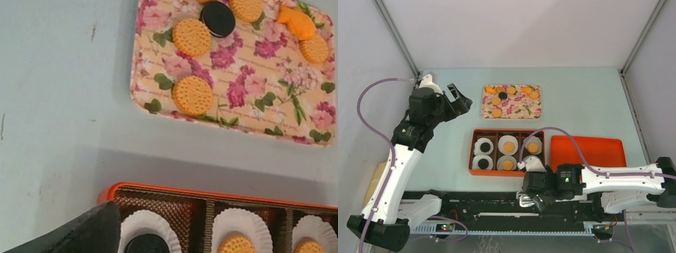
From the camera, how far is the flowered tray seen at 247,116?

497 millimeters

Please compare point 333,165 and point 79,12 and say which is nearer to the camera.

point 79,12

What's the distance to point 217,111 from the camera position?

484 millimeters

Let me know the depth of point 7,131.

402 millimeters

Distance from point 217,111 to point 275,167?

107 millimeters

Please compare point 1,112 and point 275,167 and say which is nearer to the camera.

point 1,112

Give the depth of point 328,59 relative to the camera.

564 millimeters

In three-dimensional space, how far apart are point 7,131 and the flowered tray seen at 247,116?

270 millimeters

